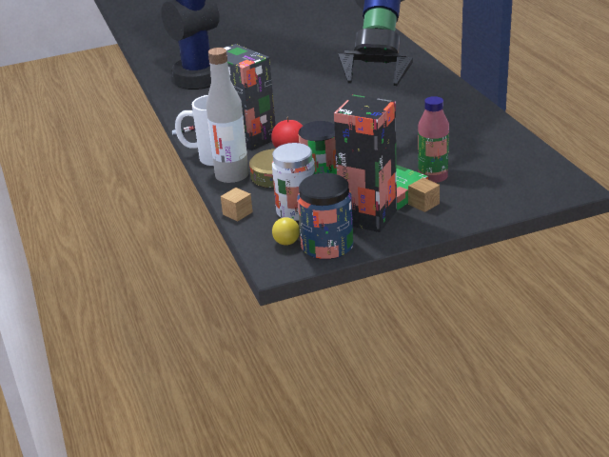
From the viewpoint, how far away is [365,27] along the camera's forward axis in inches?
62.94

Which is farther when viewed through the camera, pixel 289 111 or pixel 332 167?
pixel 289 111

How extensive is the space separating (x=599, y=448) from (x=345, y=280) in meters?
1.19

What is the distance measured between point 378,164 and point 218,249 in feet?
5.80

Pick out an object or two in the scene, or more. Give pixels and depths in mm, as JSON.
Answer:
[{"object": "jar", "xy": [325, 216], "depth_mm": 1370}, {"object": "bottle", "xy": [225, 122], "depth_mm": 1571}]

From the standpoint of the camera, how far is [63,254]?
315.4 cm

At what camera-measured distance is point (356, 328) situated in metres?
2.73

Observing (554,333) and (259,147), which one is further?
(554,333)

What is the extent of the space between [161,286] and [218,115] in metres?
1.48

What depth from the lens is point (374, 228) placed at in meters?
1.47

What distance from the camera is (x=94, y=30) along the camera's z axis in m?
4.68

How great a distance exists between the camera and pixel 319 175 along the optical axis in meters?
1.41

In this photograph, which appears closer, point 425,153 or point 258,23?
point 425,153

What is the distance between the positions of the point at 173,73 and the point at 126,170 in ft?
5.55

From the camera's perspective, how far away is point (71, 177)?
11.815 feet

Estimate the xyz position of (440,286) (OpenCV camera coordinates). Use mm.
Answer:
(416, 177, 2876)

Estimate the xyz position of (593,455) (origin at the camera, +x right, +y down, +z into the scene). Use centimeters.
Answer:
(69.8, 54.9, 226.8)

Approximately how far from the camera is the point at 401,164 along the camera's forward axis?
165.0 cm
